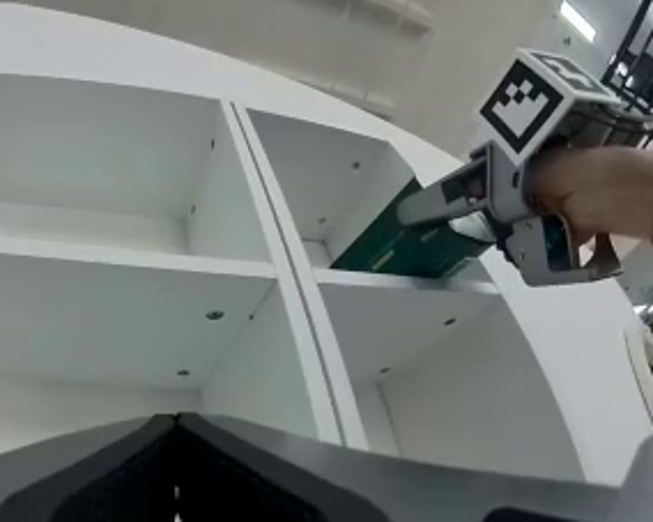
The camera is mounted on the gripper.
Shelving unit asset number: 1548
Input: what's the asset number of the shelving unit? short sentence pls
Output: The shelving unit's asset number is 1548.
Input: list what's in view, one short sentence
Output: A white shelving unit, a dark green item in one compartment, a hand on a handheld gripper with a black-and-white marker cube, and dark gripper parts along the bottom edge.
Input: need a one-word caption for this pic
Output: Shelving
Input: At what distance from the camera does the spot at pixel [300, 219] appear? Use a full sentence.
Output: The picture puts the spot at pixel [300, 219] at a depth of 66.3 centimetres.
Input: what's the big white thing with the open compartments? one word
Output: Shelf
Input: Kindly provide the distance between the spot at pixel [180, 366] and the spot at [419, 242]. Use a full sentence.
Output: The real-world distance between the spot at pixel [180, 366] and the spot at [419, 242] is approximately 27.1 centimetres.
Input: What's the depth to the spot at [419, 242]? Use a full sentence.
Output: The picture puts the spot at [419, 242] at a depth of 34.8 centimetres.
